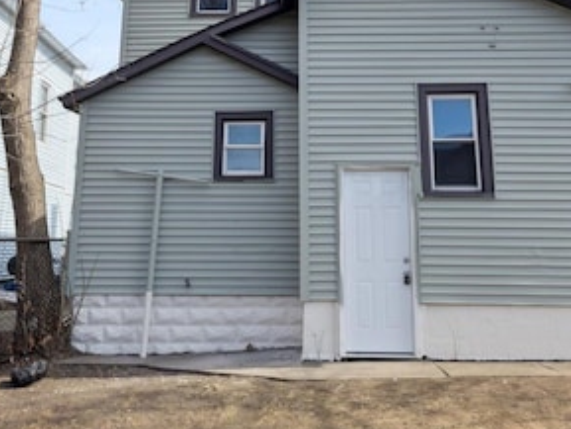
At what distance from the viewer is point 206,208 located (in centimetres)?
879

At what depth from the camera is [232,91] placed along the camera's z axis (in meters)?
8.93

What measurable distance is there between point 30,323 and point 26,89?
3535mm

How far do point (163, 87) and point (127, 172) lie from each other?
135 cm

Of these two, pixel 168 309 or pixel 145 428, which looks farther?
pixel 168 309

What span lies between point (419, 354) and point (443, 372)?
66cm

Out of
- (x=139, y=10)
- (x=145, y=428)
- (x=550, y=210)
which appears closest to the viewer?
(x=145, y=428)

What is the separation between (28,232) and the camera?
360 inches

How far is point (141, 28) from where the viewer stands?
1156cm

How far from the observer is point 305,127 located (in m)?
8.01

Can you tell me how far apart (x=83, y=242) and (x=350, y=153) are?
3.97m

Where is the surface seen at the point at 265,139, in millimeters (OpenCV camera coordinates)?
(-288, -1100, 8866)

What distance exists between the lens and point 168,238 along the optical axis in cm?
877

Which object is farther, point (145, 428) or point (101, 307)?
point (101, 307)

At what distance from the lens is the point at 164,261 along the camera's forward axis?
8.75m

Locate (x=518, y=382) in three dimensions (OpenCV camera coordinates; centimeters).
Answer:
(242, 172, 662)

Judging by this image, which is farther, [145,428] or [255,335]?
[255,335]

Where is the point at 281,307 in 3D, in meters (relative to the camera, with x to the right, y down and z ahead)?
(-0.06, 1.25, 8.70)

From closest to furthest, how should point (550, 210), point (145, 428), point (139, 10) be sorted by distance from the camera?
point (145, 428)
point (550, 210)
point (139, 10)

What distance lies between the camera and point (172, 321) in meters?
8.72

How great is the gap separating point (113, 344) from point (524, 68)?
665cm

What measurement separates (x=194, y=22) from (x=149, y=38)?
0.92m

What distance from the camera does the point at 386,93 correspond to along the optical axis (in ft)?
26.2
